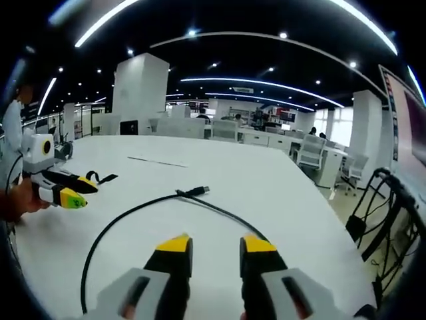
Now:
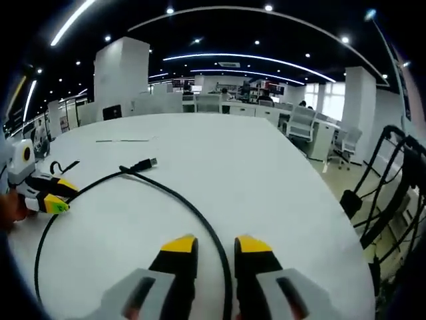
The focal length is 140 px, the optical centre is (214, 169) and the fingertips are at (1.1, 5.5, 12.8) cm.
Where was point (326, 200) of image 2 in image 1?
[331, 221]
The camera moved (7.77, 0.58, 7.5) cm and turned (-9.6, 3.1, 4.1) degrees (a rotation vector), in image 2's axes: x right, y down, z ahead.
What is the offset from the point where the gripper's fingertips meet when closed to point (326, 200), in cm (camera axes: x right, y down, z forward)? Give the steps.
In image 1: (331, 221)
Lens distortion: too large to triangulate
Estimated depth ≈ 17.8 cm
Right of the camera ≈ 19.0 cm
Down from the camera ≈ 5.2 cm
Offset = (right, down, depth) − fingertips = (19.0, 5.2, 17.8) − (1.1, 5.5, 12.8) = (17.9, -0.3, 5.0) cm
Would closing now pinch that exact spot? no
